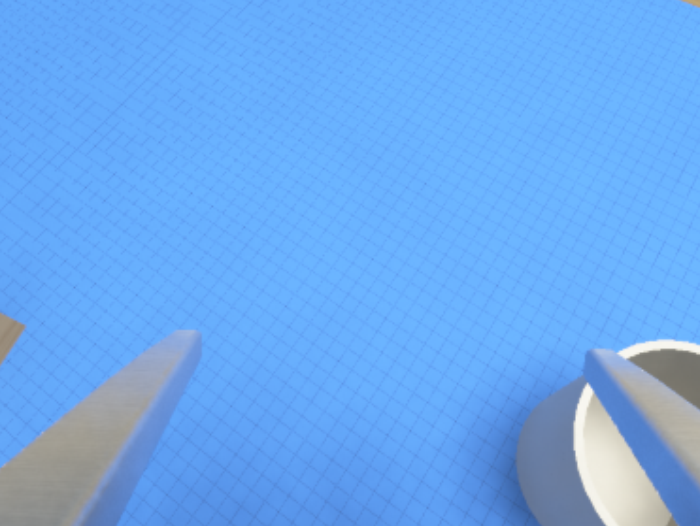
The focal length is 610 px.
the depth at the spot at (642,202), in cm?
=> 34.4 cm
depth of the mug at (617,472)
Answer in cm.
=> 29.4 cm
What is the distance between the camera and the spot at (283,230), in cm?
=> 34.8 cm
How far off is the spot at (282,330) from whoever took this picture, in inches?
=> 12.9 in
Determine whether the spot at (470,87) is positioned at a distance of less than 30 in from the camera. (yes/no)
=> yes
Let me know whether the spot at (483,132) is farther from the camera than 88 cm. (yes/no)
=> no
